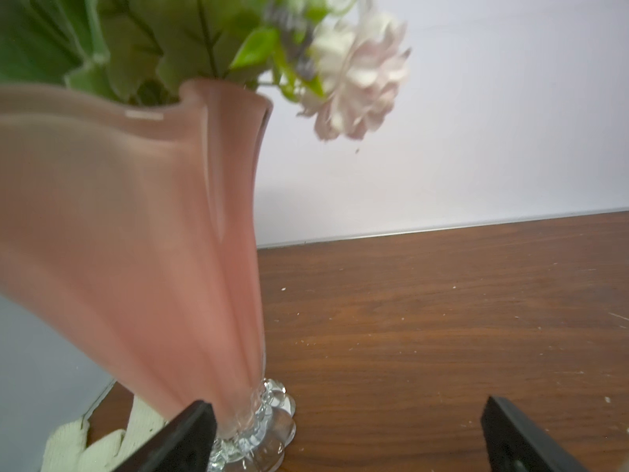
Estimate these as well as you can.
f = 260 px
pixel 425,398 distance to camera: 8.2 in
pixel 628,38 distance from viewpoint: 14.6 in
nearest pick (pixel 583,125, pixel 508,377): pixel 508,377
